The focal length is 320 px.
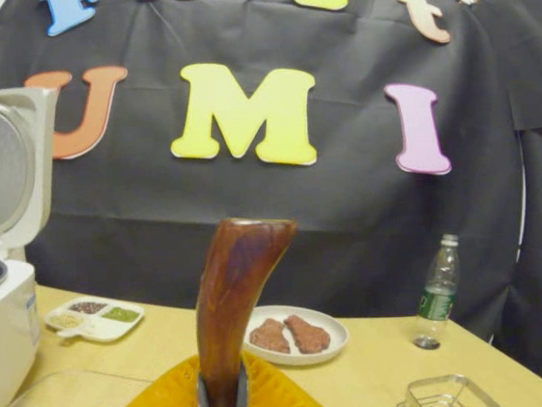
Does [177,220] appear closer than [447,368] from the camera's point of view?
No

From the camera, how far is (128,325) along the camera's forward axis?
447 millimetres

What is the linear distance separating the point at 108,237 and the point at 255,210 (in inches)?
14.24

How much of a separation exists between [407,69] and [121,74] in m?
0.834

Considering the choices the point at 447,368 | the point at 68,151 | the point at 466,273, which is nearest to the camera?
the point at 447,368

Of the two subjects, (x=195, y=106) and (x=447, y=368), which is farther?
(x=195, y=106)

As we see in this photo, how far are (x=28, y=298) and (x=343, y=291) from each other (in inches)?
27.38

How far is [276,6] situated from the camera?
2.566 ft

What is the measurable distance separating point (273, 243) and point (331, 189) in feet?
2.261

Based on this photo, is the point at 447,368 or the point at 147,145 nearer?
the point at 447,368

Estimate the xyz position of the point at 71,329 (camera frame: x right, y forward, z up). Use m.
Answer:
(-0.317, 0.386, -0.228)

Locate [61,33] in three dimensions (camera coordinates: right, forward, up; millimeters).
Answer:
(-591, 648, 623)

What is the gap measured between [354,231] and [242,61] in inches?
22.80

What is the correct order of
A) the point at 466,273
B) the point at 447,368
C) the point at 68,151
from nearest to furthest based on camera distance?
the point at 447,368 → the point at 68,151 → the point at 466,273

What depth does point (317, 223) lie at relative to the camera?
75.0 cm

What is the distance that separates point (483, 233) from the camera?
82.7 centimetres

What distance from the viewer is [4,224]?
10.50 inches

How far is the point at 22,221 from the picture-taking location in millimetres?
276

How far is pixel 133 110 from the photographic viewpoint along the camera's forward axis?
0.696 meters

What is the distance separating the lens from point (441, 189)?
814mm

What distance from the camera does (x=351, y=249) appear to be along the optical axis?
76.2 cm

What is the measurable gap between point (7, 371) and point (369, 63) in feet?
3.500

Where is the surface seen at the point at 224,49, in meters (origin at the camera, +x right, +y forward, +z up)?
(-0.106, 0.751, 0.481)
